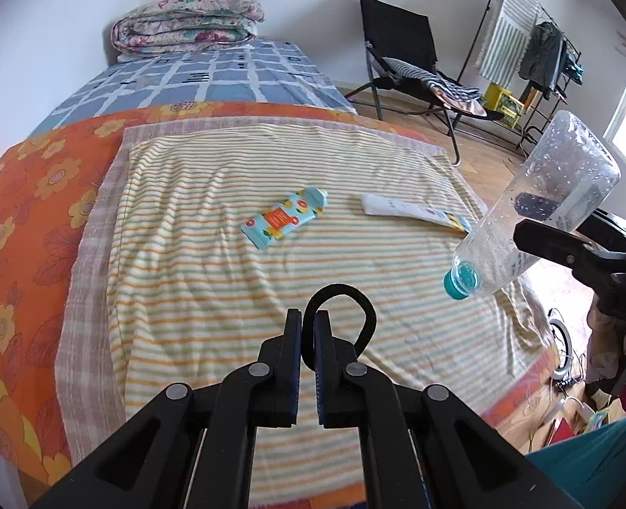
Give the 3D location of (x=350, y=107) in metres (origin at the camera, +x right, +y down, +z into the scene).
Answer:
(0.100, -0.381, 0.606)

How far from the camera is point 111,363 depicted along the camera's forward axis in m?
0.157

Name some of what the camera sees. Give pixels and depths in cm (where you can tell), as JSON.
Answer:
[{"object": "teal bin", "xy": [591, 465]}, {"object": "clothes rack", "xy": [532, 53]}, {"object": "teal snack wrapper", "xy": [283, 218], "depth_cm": 27.8}, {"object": "folded quilt", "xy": [189, 23]}, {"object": "black folding chair", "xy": [398, 34], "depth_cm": 111.7}, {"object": "striped blanket", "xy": [219, 280], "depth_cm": 22.7}]

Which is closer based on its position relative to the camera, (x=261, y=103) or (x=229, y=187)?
(x=229, y=187)

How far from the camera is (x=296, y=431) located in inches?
6.74

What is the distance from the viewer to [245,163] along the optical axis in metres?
0.332

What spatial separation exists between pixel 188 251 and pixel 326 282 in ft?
0.451

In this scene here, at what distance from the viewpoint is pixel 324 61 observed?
1440 millimetres

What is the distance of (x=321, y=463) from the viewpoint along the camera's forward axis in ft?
0.523

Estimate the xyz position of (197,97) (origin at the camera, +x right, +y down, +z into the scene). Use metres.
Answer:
(-0.282, -0.386, 0.522)

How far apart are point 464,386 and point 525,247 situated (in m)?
0.180

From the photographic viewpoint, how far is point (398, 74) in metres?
0.904

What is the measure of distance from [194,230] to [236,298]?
3.45 inches

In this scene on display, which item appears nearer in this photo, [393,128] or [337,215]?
[337,215]

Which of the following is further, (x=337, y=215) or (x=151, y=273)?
(x=337, y=215)

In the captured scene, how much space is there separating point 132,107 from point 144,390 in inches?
25.36

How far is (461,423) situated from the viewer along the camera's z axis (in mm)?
51

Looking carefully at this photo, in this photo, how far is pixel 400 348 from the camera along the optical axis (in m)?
0.229
